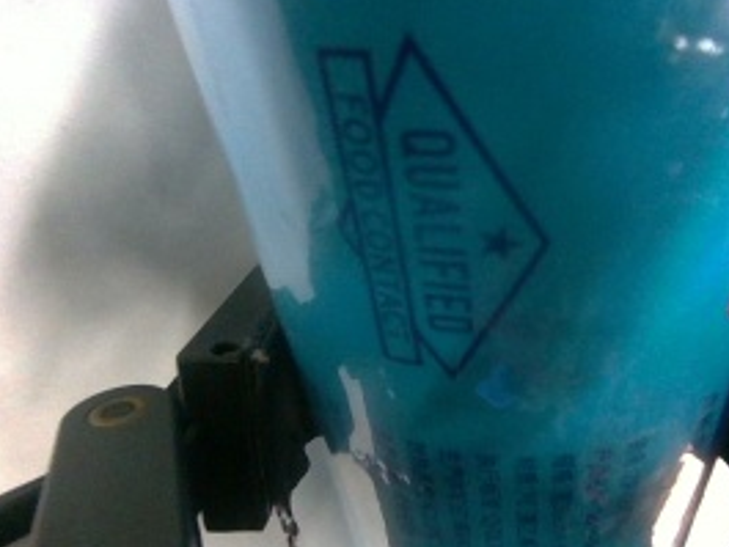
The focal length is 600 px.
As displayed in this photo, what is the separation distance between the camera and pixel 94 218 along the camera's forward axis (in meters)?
0.090

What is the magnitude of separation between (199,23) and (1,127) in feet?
0.143

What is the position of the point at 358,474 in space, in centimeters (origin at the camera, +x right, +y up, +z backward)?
(0.0, -2.4, -7.2)

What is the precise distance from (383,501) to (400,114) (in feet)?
0.155

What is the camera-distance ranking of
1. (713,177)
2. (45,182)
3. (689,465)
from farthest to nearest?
(45,182) > (689,465) > (713,177)

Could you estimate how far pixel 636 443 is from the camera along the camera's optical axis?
2.26 inches

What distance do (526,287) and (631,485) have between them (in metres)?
0.029

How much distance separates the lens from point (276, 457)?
0.077m

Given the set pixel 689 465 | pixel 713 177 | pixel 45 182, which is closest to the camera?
pixel 713 177

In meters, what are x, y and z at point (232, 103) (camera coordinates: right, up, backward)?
(-0.011, 0.014, -0.052)

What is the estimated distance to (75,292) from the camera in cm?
9.5

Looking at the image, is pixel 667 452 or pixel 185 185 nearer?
pixel 667 452

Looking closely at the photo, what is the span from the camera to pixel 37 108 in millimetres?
80

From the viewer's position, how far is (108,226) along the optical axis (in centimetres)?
9.1

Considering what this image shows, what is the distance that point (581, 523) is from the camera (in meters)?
0.063

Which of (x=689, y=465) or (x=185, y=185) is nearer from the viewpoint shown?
(x=689, y=465)

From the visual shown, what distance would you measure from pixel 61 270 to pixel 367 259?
60 millimetres

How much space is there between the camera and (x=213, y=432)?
0.243 feet

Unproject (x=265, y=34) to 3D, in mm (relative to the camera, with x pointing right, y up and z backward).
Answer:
(-7, 17, -44)

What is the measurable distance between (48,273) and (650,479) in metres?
0.085

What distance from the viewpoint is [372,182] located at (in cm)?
4.7
